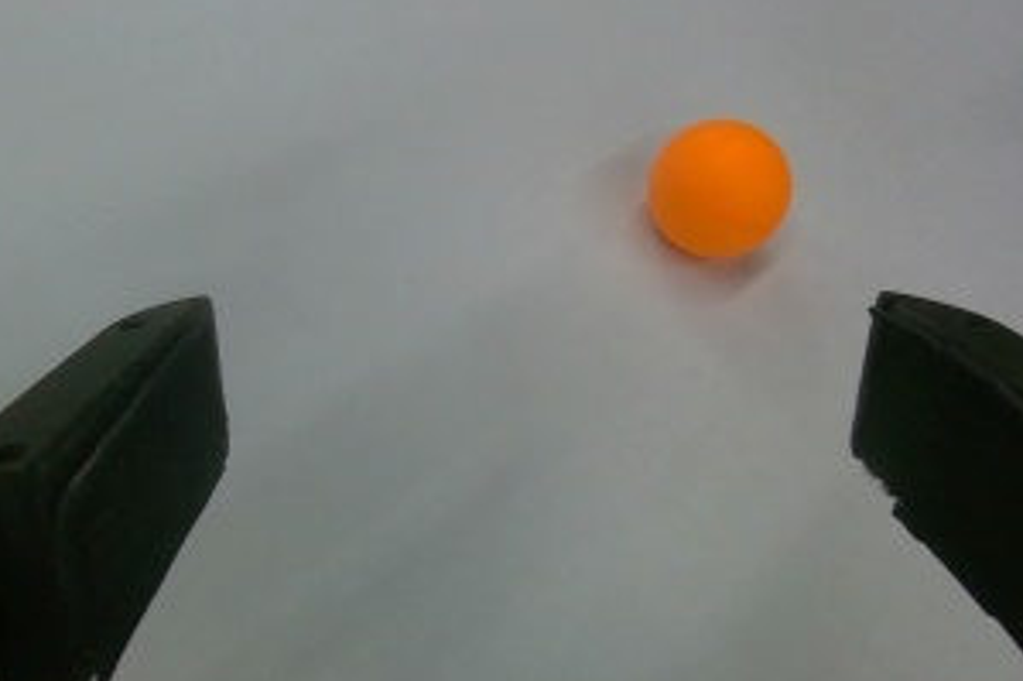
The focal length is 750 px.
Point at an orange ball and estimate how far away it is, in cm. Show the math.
Location: (720, 196)
Edge pixels: (651, 188), (792, 188)
Size in pixels = 792 − 651 = 141 px
Real size ≈ 3.7 cm
Depth = focal length × real size / size in pixels = 750 × 3.7 / 141 = 19.7 cm
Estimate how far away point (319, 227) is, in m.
0.211
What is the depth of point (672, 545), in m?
0.175
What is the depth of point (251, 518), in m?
0.164
